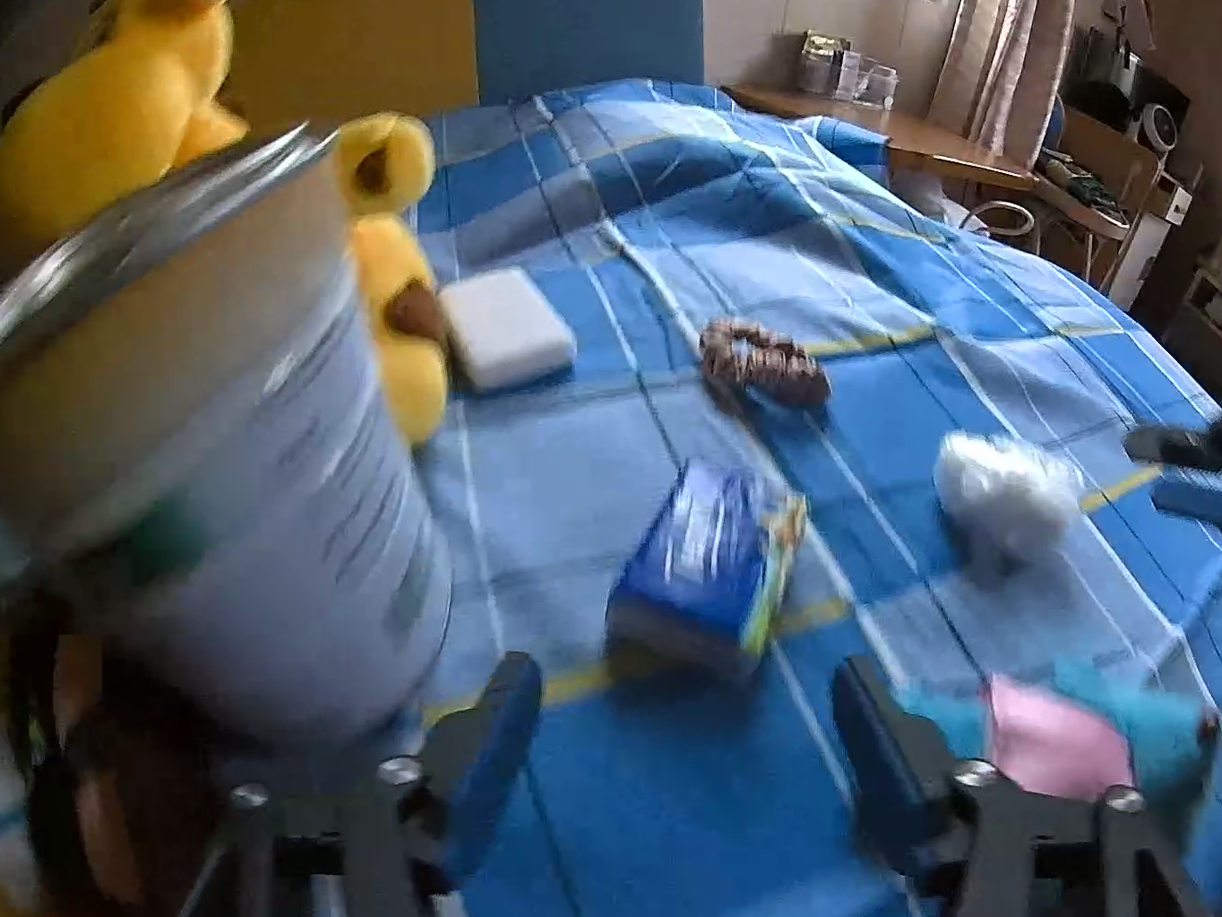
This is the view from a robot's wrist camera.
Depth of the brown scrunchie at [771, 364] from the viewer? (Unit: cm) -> ~26.6 centimeters
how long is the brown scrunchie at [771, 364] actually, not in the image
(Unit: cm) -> ~7.0 centimeters
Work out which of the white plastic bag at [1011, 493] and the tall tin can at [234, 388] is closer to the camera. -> the tall tin can
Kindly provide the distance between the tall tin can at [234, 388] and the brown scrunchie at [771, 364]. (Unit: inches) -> ~9.3 inches
